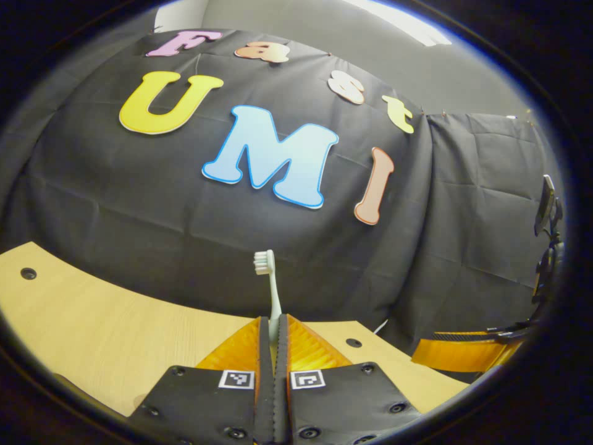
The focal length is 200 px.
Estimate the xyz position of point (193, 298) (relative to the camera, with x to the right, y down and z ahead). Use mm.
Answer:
(-327, 282, 527)

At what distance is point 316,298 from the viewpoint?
2.254ft

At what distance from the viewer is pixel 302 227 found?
25.44 inches

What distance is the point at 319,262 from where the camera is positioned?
67.8cm

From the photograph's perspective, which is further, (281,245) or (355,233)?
(355,233)

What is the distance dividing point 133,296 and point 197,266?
0.234m

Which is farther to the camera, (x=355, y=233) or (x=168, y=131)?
(x=355, y=233)

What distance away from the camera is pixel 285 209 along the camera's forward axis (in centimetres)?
62.6

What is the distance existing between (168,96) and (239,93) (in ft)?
0.916

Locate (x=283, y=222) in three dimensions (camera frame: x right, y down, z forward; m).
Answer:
(-0.042, -0.001, 0.624)

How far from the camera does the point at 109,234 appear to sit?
0.395m

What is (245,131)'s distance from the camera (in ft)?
1.909

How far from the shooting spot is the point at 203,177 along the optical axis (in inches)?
21.02

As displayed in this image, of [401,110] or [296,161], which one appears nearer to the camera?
[296,161]

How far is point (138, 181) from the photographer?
0.441 m

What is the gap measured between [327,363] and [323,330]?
2.116 ft

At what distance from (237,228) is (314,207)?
26.4cm

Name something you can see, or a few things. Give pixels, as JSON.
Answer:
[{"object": "toothbrush", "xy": [270, 283]}]
